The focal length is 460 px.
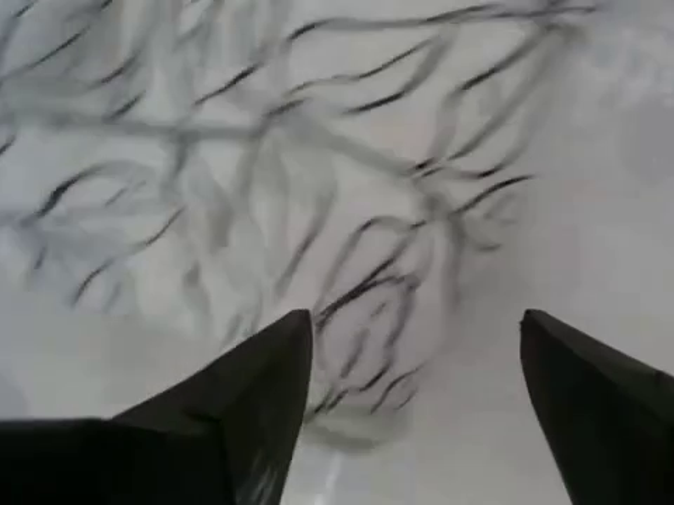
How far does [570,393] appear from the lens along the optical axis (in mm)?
79

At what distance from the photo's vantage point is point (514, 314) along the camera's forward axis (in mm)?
154

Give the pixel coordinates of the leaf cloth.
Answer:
(273, 240)

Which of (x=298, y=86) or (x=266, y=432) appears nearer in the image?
(x=266, y=432)

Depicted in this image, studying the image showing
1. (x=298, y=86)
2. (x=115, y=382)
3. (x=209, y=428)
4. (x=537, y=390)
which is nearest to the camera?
(x=209, y=428)

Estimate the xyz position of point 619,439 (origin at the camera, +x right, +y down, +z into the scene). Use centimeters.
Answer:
(4.3, 2.9, 6.5)

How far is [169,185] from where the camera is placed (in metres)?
0.150

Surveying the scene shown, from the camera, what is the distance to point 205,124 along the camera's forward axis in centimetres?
14.2

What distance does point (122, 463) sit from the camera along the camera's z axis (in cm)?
4.0

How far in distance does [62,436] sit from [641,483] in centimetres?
7.2

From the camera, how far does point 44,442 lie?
0.036 metres

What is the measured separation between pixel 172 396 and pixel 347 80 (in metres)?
0.098

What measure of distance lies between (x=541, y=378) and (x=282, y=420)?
53 millimetres

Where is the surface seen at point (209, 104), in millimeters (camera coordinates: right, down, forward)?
(-38, -45, 141)

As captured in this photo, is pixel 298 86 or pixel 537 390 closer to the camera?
pixel 537 390

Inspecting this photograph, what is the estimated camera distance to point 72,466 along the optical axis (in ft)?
0.120

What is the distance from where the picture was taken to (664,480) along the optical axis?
0.057 m
